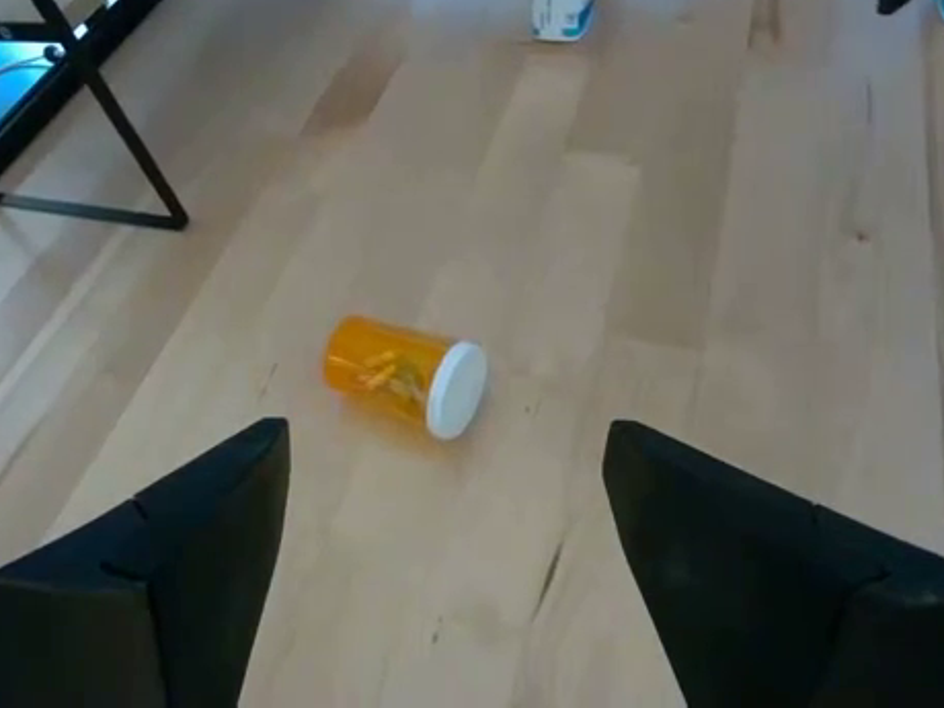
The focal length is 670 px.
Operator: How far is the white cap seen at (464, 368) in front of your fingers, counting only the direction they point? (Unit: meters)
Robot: The white cap seen at (464, 368) is 0.18m ahead.
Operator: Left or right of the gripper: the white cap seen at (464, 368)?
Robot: Going by the photo, right.
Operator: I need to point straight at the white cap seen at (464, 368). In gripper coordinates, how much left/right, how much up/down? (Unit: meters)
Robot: It's 0.02m to the right and 0.06m down in the gripper's frame.
